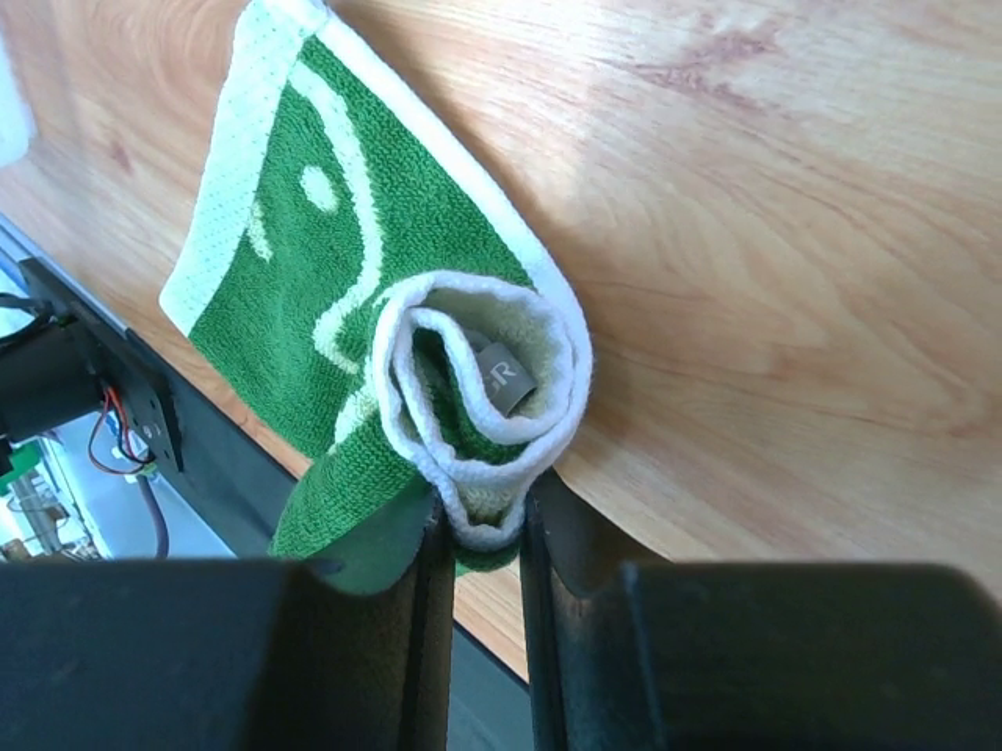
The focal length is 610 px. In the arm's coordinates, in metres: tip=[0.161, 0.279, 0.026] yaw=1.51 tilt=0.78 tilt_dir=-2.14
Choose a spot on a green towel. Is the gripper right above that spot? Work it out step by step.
Green towel: pixel (353, 254)
Spot straight below the gripper: (527, 429)
Gap right in the picture ≈ -0.046 m
Gap up in the picture ≈ 0.041 m
Picture right, in the arm's axes = (cos(yaw), sin(yaw)) = (cos(1.51), sin(1.51)) = (0.061, 0.998)
Picture up, in the arm's axes = (-sin(yaw), cos(yaw)) = (-0.998, 0.061)
Move = gap right × picture right + gap up × picture up = -0.046 × (0.061, 0.998) + 0.041 × (-0.998, 0.061) = (-0.044, -0.043) m
Target = tip + move = (0.161, 0.279) + (-0.044, -0.043) = (0.117, 0.236) m
Length of the move = √((-0.044)² + (-0.043)²) = 0.062 m
Lined up (within 0.02 m)? 0.062 ≥ 0.02, so no
